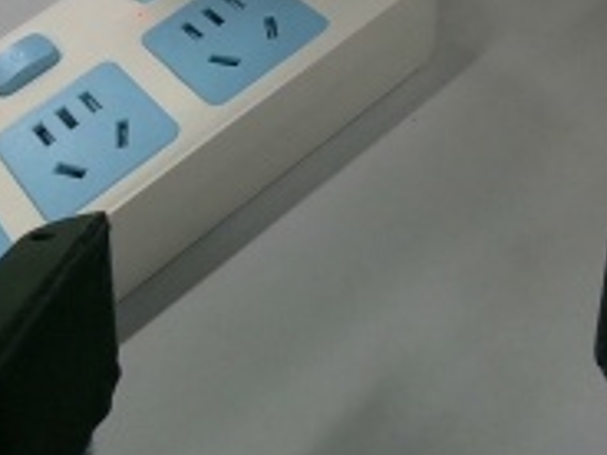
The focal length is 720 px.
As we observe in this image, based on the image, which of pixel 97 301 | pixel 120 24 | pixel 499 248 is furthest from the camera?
pixel 120 24

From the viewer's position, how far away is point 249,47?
162 millimetres

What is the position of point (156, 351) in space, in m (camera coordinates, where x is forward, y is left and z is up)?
(0.158, 0.032, -0.027)

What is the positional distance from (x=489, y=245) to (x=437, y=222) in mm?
13

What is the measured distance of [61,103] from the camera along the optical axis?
16.4cm

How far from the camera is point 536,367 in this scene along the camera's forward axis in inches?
5.52

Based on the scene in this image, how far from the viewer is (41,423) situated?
0.073m

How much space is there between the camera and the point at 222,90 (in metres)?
0.156

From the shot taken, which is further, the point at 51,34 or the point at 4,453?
the point at 51,34

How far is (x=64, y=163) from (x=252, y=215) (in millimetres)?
45

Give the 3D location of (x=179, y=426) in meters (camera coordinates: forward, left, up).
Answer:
(0.148, 0.025, -0.041)

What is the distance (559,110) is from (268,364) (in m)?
0.092

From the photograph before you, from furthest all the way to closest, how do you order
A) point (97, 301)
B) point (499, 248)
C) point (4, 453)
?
1. point (499, 248)
2. point (97, 301)
3. point (4, 453)

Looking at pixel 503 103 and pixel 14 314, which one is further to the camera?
pixel 503 103

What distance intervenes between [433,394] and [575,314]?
0.108ft

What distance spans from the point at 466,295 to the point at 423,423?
2.9 cm

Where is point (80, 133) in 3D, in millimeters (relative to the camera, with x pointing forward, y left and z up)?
(158, 49, 21)

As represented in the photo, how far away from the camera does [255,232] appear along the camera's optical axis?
170 mm

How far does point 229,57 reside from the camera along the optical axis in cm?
16.2

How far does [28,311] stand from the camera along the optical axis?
0.239ft

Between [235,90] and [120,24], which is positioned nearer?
[235,90]

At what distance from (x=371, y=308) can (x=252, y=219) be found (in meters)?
0.038

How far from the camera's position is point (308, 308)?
0.157 meters
